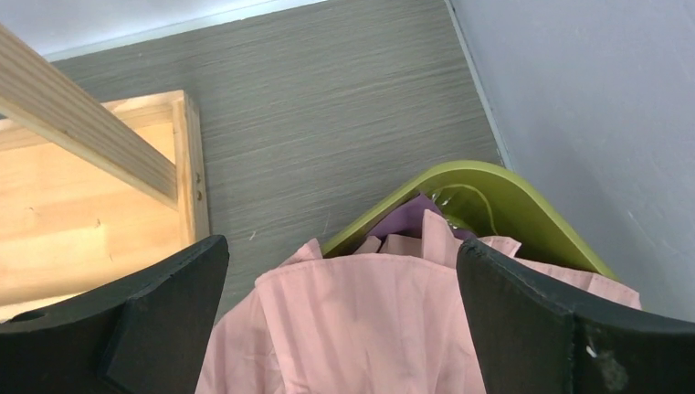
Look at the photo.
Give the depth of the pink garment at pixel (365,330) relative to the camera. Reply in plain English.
About 260 millimetres.
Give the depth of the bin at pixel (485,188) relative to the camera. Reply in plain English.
About 359 millimetres.
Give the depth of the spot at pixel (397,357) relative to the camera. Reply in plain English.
About 241 millimetres.
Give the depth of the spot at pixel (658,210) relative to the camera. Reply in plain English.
About 323 millimetres.
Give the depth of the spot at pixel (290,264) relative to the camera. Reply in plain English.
About 287 millimetres.
